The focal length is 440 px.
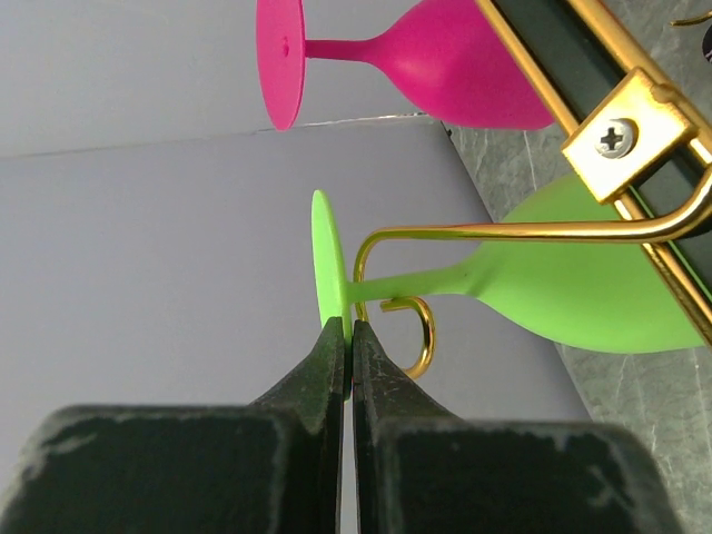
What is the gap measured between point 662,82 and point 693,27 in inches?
12.22

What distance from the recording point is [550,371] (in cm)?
48.7

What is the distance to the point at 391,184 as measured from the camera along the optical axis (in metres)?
0.54

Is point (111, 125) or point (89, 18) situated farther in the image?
point (111, 125)

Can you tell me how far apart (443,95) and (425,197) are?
0.31 m

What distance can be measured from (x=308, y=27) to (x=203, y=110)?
141 millimetres

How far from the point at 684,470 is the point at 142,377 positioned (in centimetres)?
47.2

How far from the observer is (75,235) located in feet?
1.35

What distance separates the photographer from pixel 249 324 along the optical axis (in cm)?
42.1

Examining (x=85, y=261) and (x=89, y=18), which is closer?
(x=89, y=18)

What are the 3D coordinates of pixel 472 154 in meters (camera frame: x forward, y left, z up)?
(0.527, -0.142, 0.140)

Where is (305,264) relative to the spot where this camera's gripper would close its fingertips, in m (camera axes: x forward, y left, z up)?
(0.314, 0.054, 0.025)

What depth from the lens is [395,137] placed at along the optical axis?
57.8 cm

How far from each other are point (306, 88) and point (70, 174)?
0.26 m

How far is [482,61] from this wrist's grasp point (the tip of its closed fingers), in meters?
0.16

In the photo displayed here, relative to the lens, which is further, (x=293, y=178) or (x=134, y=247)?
(x=293, y=178)

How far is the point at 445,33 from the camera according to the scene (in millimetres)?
218

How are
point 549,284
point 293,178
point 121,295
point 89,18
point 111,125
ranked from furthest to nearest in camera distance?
point 293,178, point 111,125, point 121,295, point 89,18, point 549,284

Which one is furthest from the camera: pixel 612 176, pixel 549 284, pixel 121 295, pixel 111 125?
pixel 111 125

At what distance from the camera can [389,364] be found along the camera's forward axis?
0.327 feet

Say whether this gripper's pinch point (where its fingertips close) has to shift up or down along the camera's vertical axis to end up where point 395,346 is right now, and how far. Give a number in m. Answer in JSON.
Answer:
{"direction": "down", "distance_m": 0.061}

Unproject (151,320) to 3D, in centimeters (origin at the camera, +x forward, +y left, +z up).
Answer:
(39.8, 18.6, -4.7)

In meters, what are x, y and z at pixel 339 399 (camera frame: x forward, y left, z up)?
(0.084, 0.003, -0.025)

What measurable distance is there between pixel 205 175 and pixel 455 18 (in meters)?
0.34

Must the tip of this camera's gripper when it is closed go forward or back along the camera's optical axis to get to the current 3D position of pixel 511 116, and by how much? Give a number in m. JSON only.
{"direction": "forward", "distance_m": 0.105}

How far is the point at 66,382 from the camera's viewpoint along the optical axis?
35.9cm

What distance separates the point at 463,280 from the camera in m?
0.15
